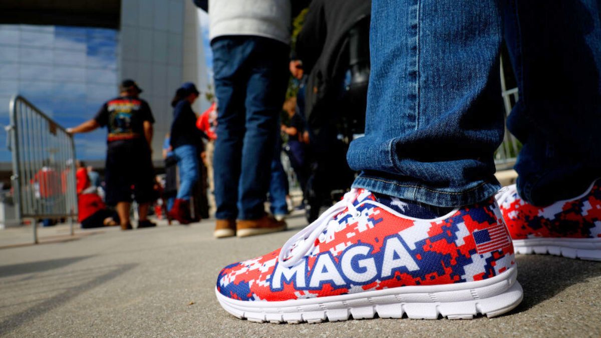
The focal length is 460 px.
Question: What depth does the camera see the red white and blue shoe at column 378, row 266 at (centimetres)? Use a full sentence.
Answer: The camera is separated from the red white and blue shoe at column 378, row 266 by 47.6 centimetres.

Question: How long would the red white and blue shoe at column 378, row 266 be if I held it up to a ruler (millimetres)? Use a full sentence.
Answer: At full length, the red white and blue shoe at column 378, row 266 measures close to 311 millimetres.

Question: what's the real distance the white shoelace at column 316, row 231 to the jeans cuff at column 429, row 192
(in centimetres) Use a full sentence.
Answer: The 3D distance between the white shoelace at column 316, row 231 and the jeans cuff at column 429, row 192 comes to 13.3 centimetres.

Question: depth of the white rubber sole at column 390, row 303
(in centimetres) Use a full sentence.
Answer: The camera is separated from the white rubber sole at column 390, row 303 by 47.8 centimetres.

